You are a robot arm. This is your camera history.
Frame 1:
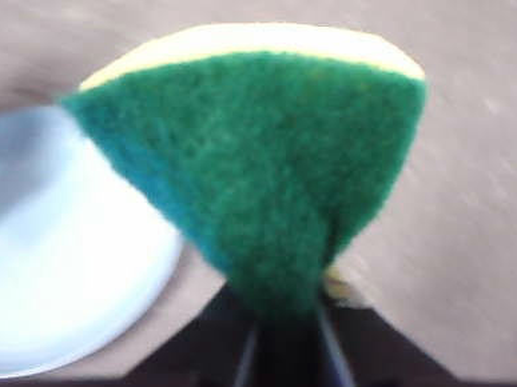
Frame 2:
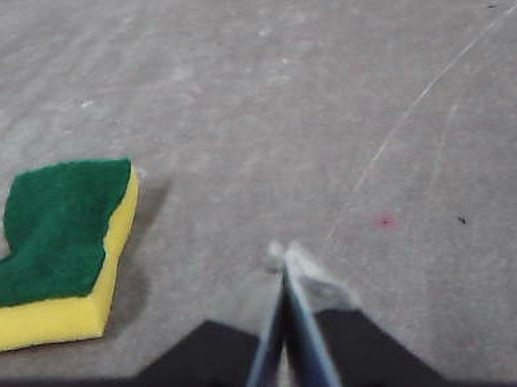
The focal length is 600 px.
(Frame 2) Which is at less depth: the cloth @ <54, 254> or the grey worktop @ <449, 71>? cloth
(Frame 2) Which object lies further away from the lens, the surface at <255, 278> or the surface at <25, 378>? surface at <25, 378>
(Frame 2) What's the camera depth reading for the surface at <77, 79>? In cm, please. 51.4
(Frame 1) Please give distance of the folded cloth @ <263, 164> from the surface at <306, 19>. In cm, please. 50.0
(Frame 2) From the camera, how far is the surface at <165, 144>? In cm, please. 40.4
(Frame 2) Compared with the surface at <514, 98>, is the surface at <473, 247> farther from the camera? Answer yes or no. No
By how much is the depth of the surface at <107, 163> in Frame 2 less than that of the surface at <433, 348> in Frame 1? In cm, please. 7.9
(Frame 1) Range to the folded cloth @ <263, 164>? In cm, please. 9.5
